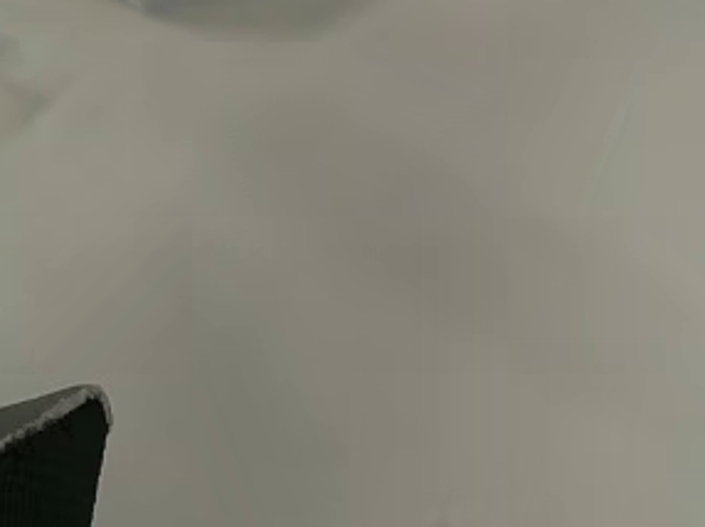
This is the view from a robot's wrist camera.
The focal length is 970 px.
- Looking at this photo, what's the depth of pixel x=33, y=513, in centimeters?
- around 7.8cm
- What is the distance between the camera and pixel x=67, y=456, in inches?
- around 3.5in
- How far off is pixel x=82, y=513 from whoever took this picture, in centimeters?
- around 9.1cm
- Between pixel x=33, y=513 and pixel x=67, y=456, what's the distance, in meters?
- around 0.011m
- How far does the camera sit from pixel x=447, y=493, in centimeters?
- around 17.1cm
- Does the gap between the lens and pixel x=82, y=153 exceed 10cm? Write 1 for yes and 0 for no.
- 1
